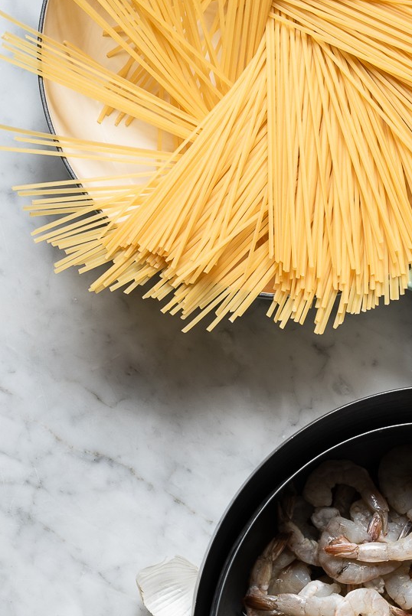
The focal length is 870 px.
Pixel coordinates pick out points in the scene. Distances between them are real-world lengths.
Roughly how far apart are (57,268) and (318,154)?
25cm

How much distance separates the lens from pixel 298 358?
0.87 metres

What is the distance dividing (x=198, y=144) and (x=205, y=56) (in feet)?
0.32

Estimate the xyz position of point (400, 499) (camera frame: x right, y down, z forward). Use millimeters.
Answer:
(175, 172, 775)

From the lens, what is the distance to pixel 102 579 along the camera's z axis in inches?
33.0

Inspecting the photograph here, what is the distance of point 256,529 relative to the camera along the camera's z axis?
2.41ft

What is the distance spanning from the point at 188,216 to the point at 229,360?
0.61ft

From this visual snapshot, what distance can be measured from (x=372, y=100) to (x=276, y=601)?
17.3 inches

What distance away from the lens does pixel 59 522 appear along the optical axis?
2.77 feet

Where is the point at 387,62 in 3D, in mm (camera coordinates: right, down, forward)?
(154, -208, 749)

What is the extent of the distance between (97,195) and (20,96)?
0.16m

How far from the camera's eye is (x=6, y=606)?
2.74ft

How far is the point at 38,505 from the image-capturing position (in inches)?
33.3

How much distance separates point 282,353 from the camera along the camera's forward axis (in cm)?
87

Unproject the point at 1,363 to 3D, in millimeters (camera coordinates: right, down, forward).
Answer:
(-202, 55, 863)

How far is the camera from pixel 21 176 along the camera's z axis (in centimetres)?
87

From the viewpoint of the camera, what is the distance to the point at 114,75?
782mm

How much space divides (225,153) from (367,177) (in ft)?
0.40
